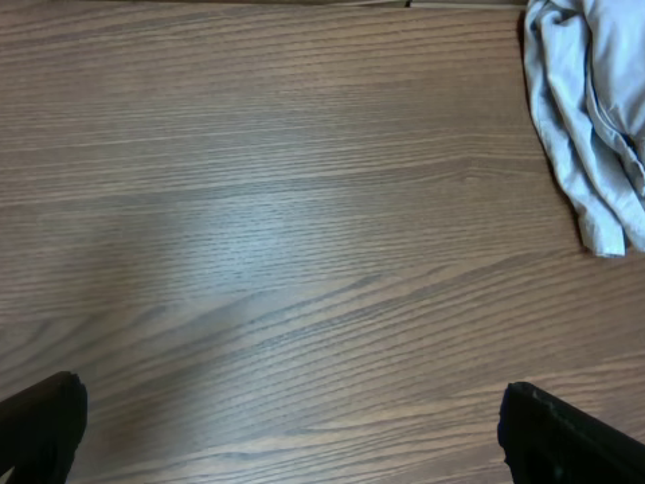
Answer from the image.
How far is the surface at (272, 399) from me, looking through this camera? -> Somewhere near 0.364 m.
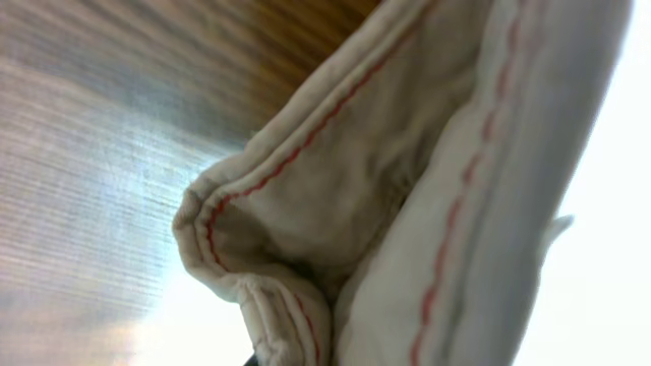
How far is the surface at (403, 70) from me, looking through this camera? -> Somewhere near 0.067 m.
